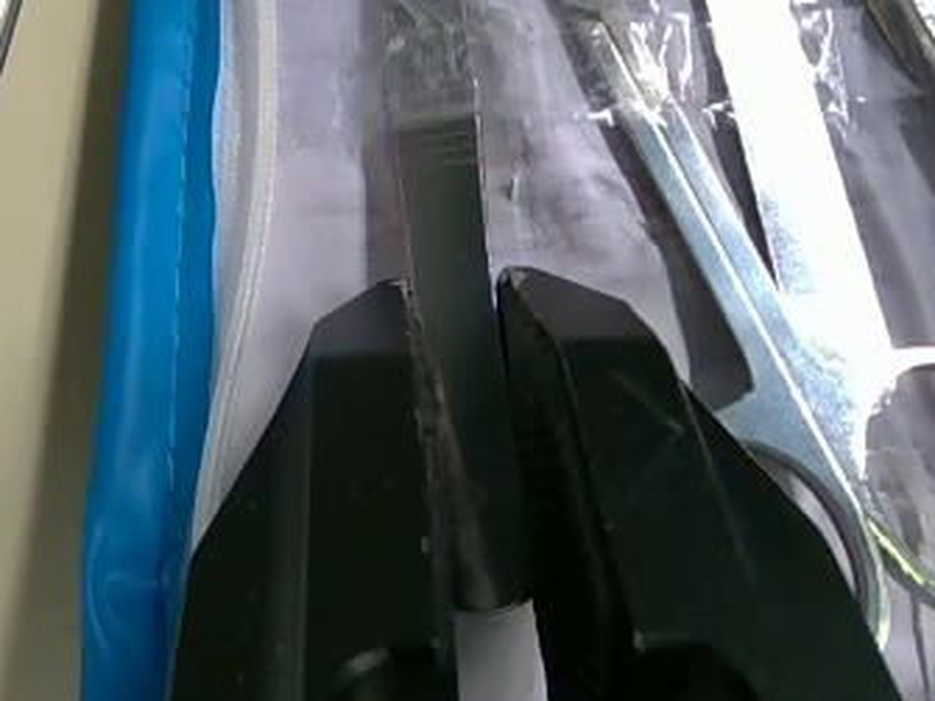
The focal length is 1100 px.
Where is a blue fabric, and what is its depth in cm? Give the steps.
Location: (160, 305)
Endpoints: (116, 215), (214, 222)
Size in pixels = √((214 - 116)² + (222 - 215)²) = 98 px
True size ≈ 1.0 cm
Distance from the camera = focal length · true size / size in pixels = 1100 · 1.0 / 98 = 11.2 cm
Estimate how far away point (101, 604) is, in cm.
9.7
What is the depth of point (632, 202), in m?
0.12
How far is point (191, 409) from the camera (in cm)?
10.6
